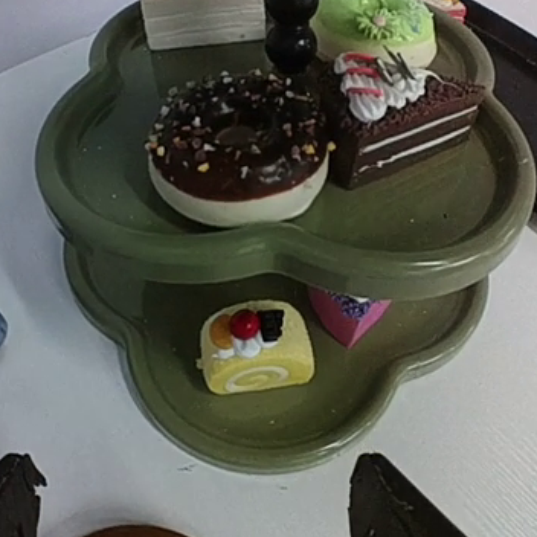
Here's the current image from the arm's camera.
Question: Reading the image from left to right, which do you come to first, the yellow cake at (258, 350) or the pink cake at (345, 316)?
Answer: The yellow cake.

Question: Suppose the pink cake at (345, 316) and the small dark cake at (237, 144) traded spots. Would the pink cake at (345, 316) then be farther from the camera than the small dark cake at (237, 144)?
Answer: No.

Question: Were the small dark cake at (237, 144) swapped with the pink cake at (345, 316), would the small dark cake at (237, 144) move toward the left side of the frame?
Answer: No.

